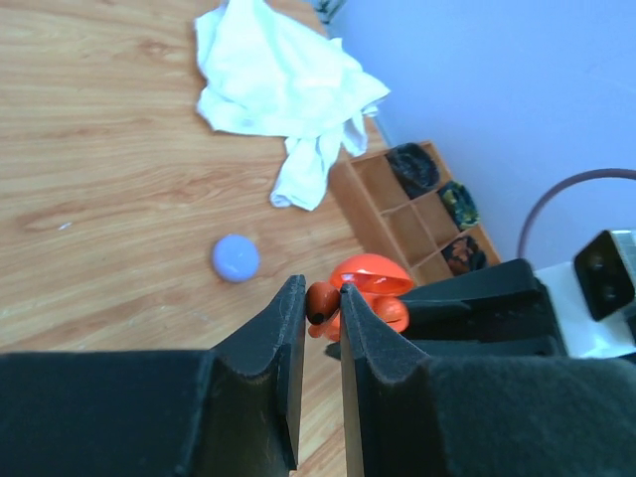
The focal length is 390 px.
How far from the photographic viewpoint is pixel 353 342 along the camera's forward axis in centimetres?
8.8

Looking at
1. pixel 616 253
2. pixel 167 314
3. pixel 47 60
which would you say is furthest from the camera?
pixel 47 60

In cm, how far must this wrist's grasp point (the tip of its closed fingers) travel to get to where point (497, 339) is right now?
13.8

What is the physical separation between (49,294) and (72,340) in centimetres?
4.0

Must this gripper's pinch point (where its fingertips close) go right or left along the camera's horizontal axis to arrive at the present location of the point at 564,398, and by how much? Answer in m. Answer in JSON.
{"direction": "right", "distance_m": 0.021}

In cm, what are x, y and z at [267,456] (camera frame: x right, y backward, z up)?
(-1.0, -6.7, -3.7)

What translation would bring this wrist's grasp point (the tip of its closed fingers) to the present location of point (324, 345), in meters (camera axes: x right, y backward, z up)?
(0.001, -0.291, -0.099)

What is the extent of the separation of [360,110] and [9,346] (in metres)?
0.529

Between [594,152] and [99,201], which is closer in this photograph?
[99,201]

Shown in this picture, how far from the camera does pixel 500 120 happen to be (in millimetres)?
647

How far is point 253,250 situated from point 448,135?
0.476 metres

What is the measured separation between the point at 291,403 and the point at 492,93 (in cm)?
69.1

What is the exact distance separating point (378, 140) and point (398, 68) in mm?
172

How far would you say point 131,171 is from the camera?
37.9 cm

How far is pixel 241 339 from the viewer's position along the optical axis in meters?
0.087

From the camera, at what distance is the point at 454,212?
0.632m

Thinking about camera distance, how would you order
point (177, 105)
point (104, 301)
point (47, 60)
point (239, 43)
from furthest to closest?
point (239, 43), point (177, 105), point (47, 60), point (104, 301)

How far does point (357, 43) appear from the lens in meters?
0.792

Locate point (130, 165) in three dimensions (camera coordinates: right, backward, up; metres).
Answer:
(-0.191, -0.381, 0.076)

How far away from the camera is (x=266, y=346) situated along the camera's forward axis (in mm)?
83

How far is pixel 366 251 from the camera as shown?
54.6 cm

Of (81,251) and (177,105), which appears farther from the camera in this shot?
(177,105)

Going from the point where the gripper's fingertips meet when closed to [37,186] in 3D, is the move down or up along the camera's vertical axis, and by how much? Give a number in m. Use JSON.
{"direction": "up", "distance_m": 0.065}

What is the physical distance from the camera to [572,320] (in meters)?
0.218

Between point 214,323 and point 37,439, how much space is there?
356 mm

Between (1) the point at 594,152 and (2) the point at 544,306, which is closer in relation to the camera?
(2) the point at 544,306

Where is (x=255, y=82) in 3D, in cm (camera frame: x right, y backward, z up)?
(-8.6, -48.9, 20.1)
